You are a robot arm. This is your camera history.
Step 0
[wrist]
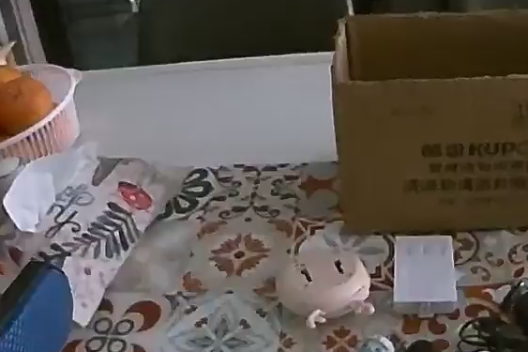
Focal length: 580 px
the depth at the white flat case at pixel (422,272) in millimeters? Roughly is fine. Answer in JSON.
{"result_mm": 435}
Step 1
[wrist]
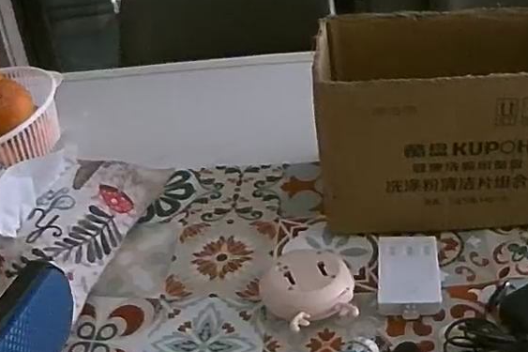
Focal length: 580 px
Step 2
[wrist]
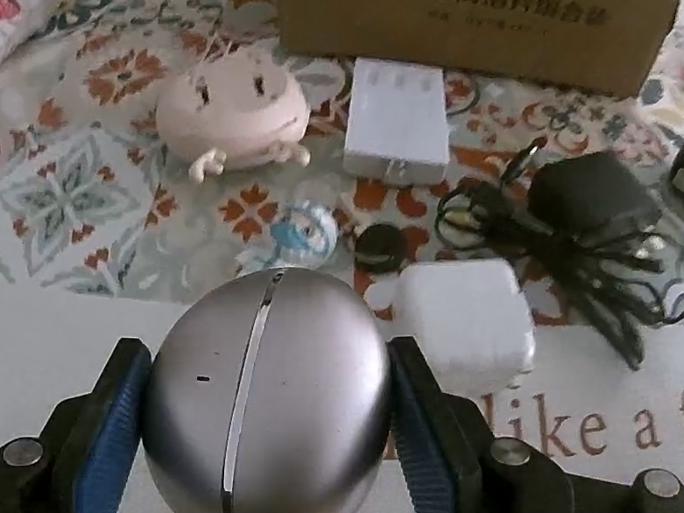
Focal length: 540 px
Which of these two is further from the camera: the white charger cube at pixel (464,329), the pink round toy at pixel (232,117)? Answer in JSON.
{"result": "pink round toy"}
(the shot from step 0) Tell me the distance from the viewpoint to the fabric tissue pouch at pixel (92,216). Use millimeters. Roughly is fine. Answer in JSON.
{"result_mm": 472}
